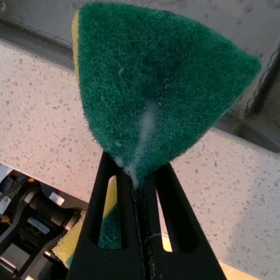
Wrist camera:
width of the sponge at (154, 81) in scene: 4.3cm.
